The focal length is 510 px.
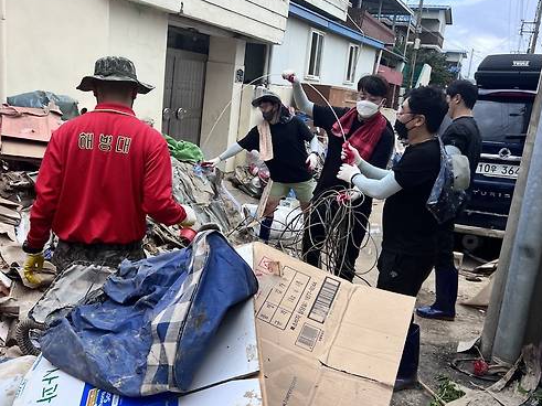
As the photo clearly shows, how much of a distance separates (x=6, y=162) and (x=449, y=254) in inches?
156

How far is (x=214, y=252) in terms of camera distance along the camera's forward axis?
1.66 m

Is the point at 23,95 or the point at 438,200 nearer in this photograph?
the point at 438,200

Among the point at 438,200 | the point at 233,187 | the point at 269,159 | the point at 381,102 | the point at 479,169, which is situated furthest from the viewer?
the point at 233,187

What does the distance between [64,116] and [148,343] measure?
4.63 m

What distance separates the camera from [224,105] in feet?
34.4

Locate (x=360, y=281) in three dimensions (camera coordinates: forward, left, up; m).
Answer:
(5.21, -0.89, -0.80)

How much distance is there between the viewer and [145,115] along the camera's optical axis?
25.6 ft

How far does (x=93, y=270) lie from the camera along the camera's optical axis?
2.40 m

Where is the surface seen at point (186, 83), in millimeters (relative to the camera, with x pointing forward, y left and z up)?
(9924, 1672, 2350)

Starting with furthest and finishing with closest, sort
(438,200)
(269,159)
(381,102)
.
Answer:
1. (269,159)
2. (381,102)
3. (438,200)

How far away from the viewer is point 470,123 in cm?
409

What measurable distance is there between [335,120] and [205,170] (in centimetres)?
205

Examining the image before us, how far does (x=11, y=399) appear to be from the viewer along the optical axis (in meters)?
1.85

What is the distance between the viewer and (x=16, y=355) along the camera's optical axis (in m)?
2.78

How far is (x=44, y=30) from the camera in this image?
5784 mm

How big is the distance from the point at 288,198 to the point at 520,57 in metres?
3.53

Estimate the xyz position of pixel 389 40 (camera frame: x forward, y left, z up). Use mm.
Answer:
(23746, -5373, 7448)

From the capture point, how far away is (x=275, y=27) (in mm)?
10650

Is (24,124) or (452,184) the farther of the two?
(24,124)

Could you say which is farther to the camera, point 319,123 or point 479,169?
point 479,169

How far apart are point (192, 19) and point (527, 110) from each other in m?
5.33

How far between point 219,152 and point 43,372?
31.0 ft
